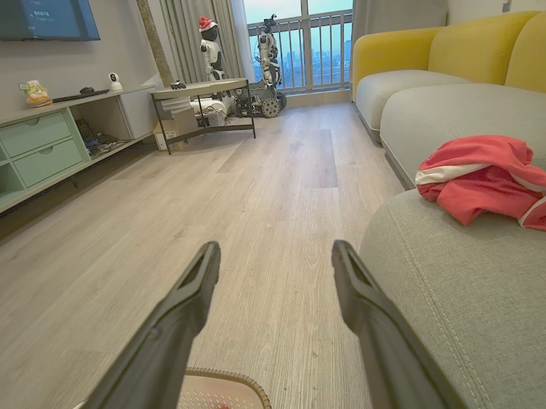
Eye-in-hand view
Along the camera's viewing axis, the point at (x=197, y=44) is 333.1 cm out.
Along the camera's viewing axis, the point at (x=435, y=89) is 130.2 cm out.
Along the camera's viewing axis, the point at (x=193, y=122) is 249.5 cm out.
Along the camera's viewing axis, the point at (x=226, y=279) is 88.4 cm out.
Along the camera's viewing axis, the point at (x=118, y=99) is 200.5 cm out.
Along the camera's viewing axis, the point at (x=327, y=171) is 155.3 cm out.
